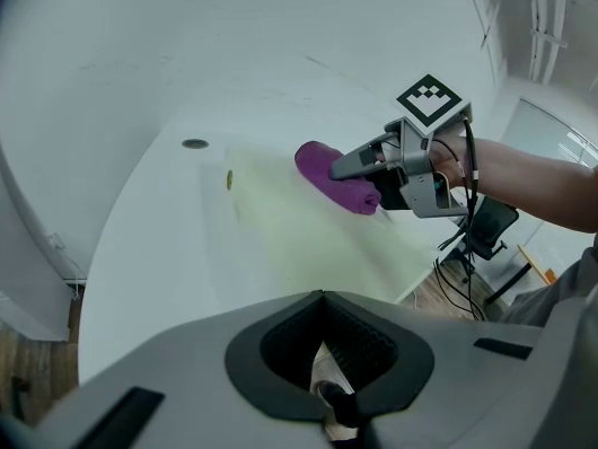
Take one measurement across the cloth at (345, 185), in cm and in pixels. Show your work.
True size ≈ 15.1 cm
Endpoints: (301, 145), (374, 211)
Apparent size = √((374 − 301)² + (211 − 145)²) = 98 px
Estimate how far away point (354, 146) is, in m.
0.81
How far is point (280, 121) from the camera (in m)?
0.56
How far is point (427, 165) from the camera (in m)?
0.16
